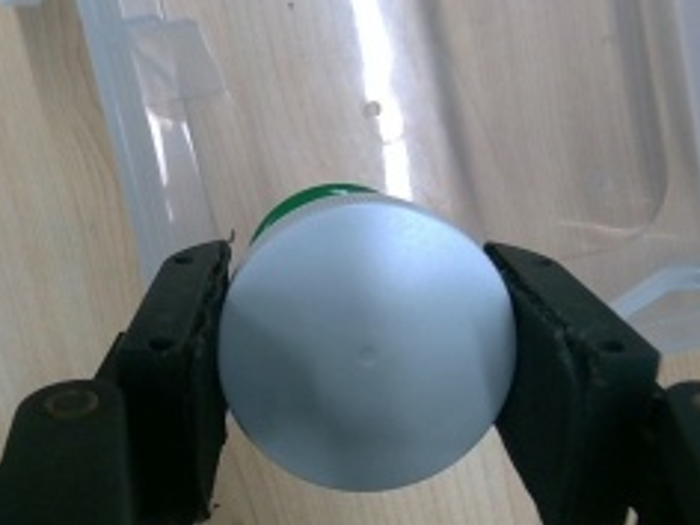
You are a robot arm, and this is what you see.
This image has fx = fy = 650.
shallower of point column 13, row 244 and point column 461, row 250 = point column 461, row 250
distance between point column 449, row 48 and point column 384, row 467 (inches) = 7.5
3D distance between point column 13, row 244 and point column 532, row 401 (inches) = 8.3
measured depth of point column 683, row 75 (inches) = 10.0
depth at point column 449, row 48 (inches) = 9.6
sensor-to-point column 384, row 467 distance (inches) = 3.5
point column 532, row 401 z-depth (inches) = 3.4
